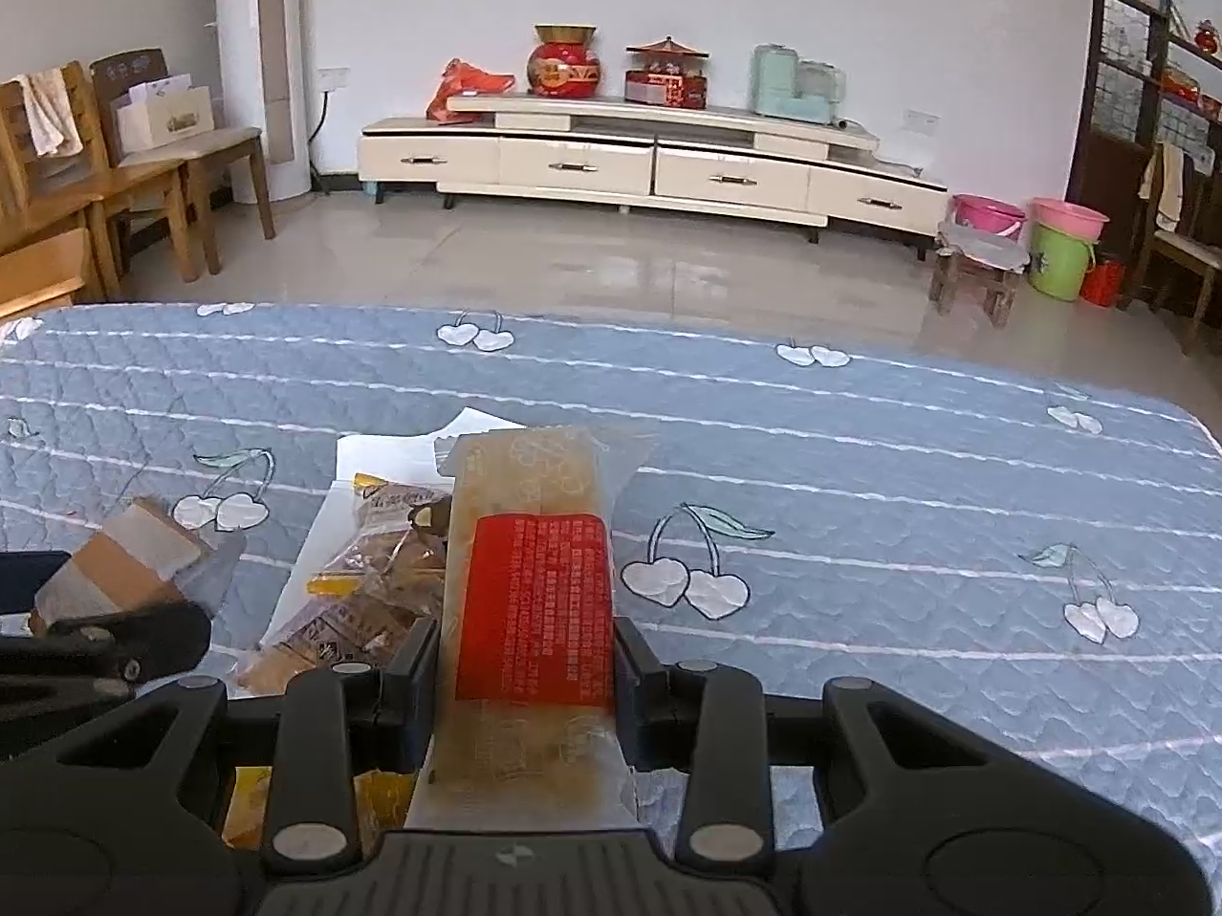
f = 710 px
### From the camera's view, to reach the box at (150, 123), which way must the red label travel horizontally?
left

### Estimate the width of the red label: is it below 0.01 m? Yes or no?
no

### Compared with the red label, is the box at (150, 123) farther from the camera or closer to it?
farther

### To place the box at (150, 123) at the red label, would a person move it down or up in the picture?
down

